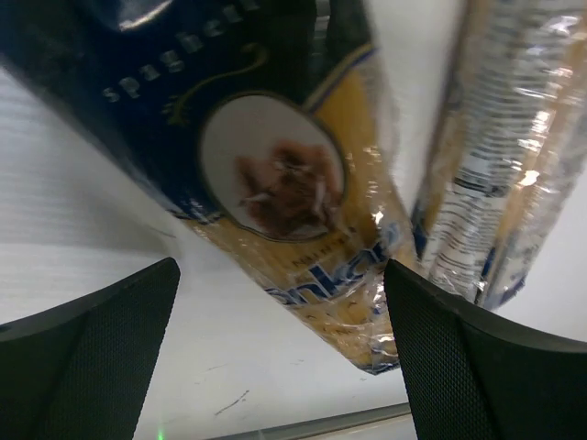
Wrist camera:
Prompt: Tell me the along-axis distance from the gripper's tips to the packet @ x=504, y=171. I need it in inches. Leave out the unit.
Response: 0.7

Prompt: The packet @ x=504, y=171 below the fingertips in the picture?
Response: no

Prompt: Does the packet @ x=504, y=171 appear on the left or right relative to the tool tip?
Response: right

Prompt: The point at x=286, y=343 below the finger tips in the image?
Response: yes

